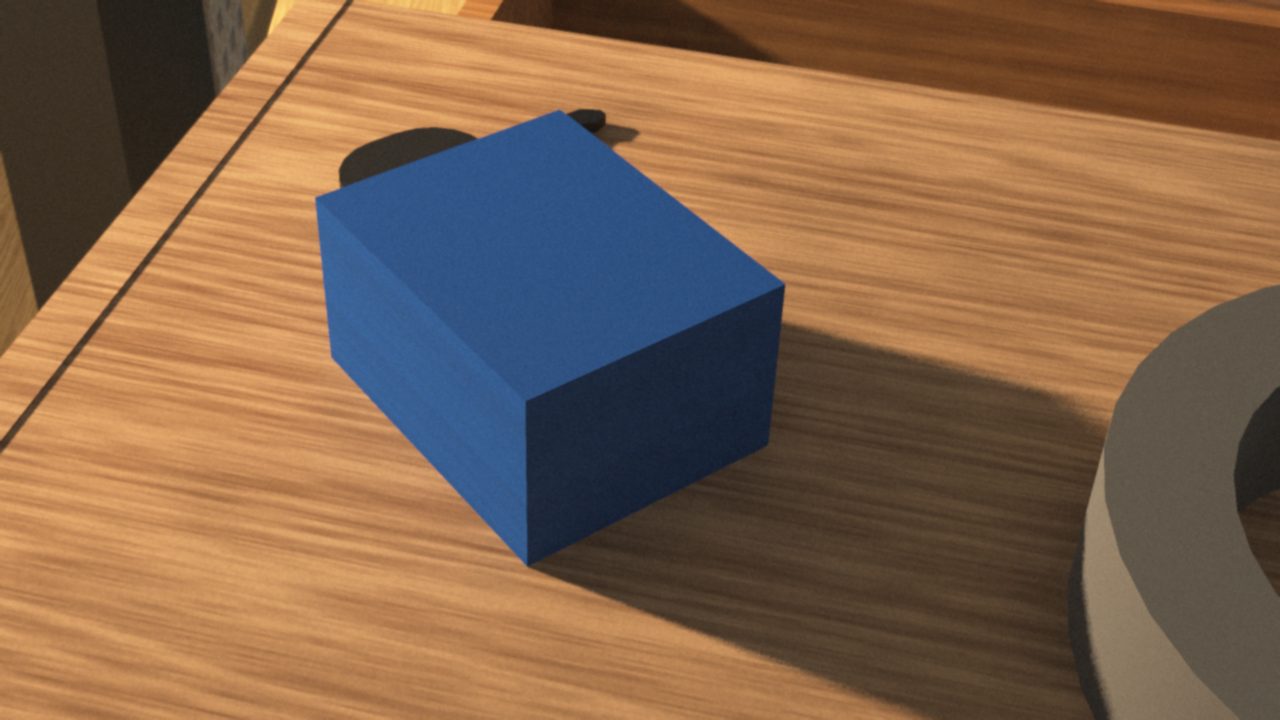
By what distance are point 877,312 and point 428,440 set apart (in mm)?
78

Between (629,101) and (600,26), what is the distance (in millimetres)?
134

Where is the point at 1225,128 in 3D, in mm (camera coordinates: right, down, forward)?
(143, -57, 432)

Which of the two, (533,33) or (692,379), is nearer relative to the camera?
(692,379)

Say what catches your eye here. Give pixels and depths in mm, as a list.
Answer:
- block [549,328]: 229 mm

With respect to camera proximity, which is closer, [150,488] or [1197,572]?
[1197,572]

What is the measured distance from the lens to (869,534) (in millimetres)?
244

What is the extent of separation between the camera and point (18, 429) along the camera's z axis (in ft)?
0.83

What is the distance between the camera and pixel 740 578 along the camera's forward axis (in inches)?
9.31

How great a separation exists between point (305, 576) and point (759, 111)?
0.448ft

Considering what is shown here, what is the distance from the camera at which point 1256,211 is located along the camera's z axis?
0.31 metres

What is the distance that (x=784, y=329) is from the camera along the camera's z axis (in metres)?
0.28

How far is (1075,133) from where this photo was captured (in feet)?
1.07

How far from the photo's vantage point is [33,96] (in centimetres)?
164.5

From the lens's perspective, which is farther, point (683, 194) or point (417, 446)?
point (683, 194)

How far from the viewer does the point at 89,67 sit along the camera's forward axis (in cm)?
162.7

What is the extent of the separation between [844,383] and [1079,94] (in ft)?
0.65

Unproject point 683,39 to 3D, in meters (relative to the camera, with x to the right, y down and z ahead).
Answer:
(0.011, -0.082, 0.453)
